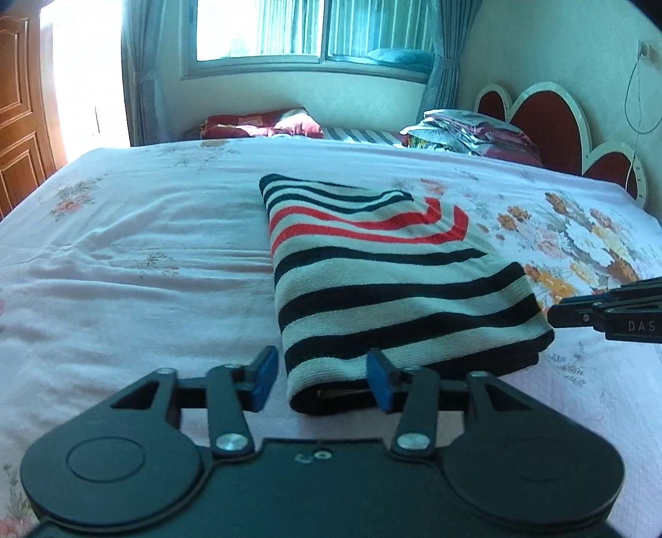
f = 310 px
more distant of pixel [115, 110] / pixel [420, 33] = pixel [115, 110]
farther target (pixel [222, 329], pixel [504, 61]) = pixel [504, 61]
more remote of pixel [531, 57] and pixel [532, 319] = pixel [531, 57]
depth to pixel [528, 65] = 1.26 meters
Euclidean distance pixel [504, 61] to pixel [420, 33] = 0.65 meters
